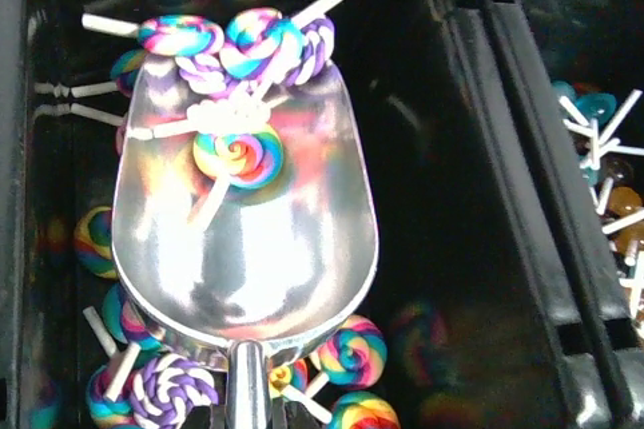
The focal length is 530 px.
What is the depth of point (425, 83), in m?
0.14
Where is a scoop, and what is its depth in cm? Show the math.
Location: (242, 294)
Endpoints: (135, 305), (349, 315)
Size in the image = sqrt((349 - 135)**2 + (315 - 305)**2) = 214 px
True size ~ 4.4 cm
Distance = focal length * true size / size in the image = 530 * 4.4 / 214 = 10.9 cm
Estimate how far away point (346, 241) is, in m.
0.12
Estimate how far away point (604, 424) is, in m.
0.10
